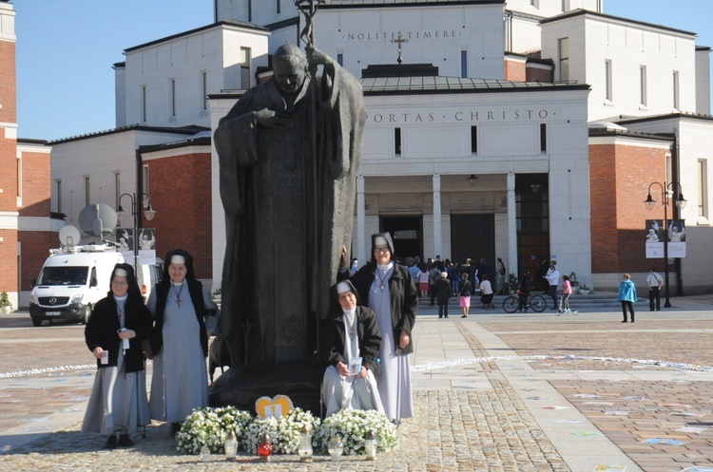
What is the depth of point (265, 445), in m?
9.38
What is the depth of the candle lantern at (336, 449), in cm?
939.8
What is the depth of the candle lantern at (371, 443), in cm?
939.8
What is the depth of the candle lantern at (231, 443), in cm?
946.9
